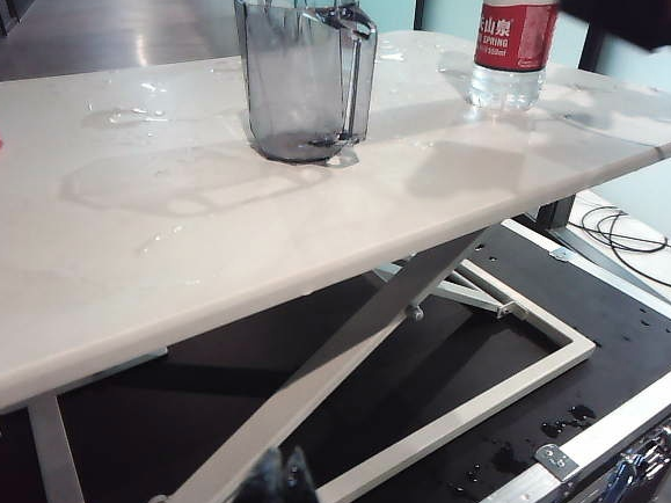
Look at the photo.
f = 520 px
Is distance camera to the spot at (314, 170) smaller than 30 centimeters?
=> Nope.
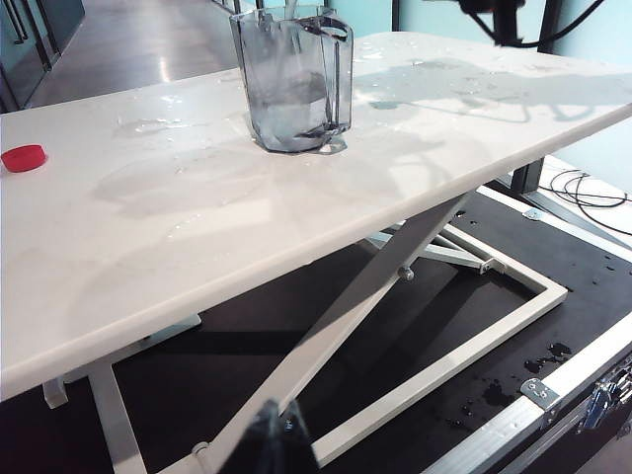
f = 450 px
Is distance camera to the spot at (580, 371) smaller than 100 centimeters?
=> Yep.
